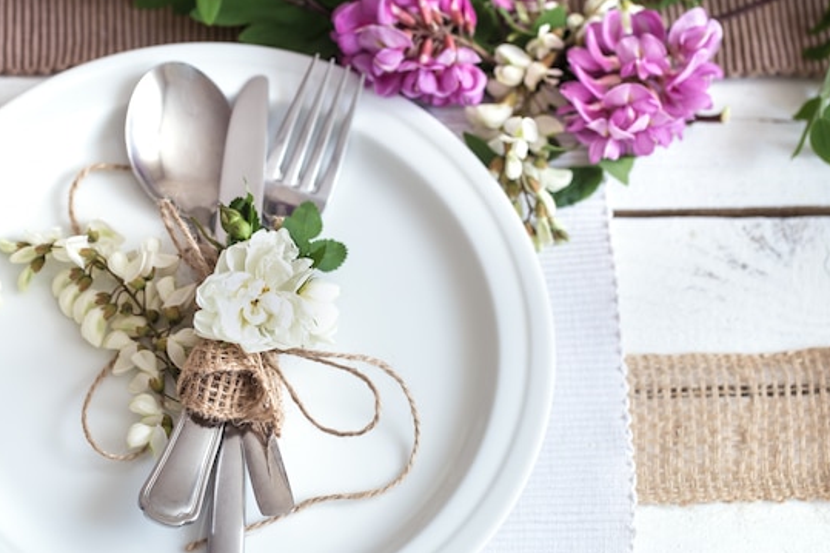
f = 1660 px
need width of the silver fork
Use cm.
Answer:
I'd estimate 2.8 centimetres.
What's the z-distance of the silver fork from the camera (cm)?
Answer:
Looks like 67.0 centimetres.
I need the length of the silver spoon. Use cm.
Answer:
That's around 18.4 centimetres.
Distance of the silver knife at (231, 450) from the lens (cm)?
Answer:
61.5 centimetres from the camera.
